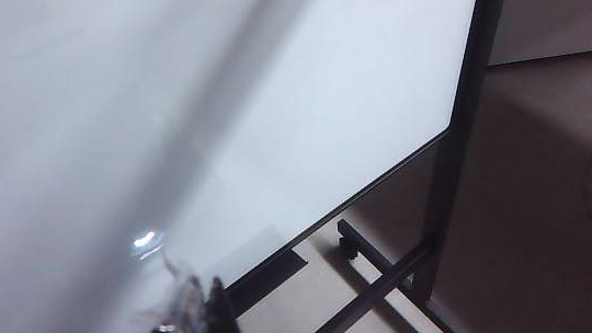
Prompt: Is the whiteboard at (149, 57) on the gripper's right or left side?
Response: left

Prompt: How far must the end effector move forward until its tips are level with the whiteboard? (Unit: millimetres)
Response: 270mm

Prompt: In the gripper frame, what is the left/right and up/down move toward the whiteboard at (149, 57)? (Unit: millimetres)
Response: 68mm left; 72mm down

